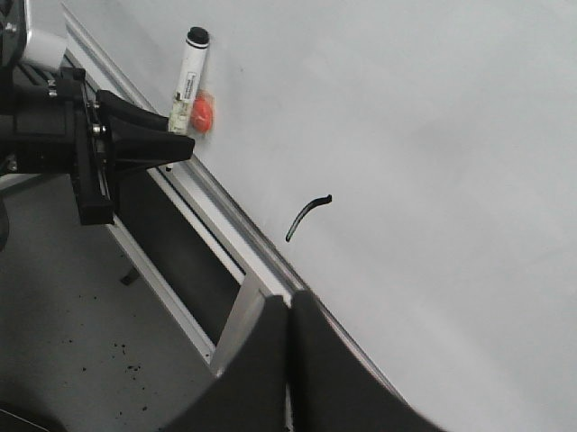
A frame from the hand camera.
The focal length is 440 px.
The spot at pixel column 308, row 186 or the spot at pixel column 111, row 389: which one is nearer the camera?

The spot at pixel column 308, row 186.

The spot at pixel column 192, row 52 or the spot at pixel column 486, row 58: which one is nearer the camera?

The spot at pixel column 486, row 58.

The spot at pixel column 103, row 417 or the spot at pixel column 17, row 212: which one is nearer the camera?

The spot at pixel column 103, row 417.

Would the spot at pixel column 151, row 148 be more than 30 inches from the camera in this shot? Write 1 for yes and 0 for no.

0

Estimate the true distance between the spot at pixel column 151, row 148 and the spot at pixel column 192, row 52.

3.0 inches.

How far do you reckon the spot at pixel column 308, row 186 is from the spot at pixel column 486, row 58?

5.7 inches.

